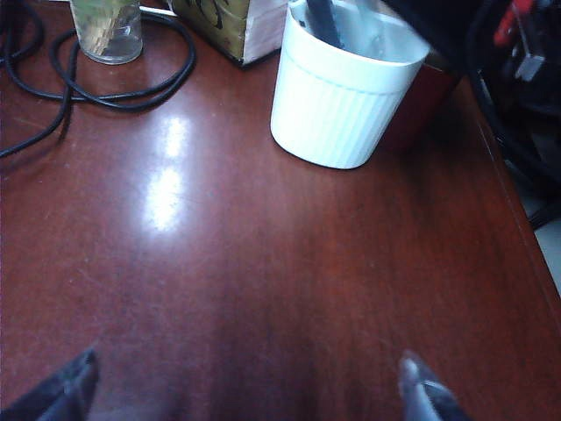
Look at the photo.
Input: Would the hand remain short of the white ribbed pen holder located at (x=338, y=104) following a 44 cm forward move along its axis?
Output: no
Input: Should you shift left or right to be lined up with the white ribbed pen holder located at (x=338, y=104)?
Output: right
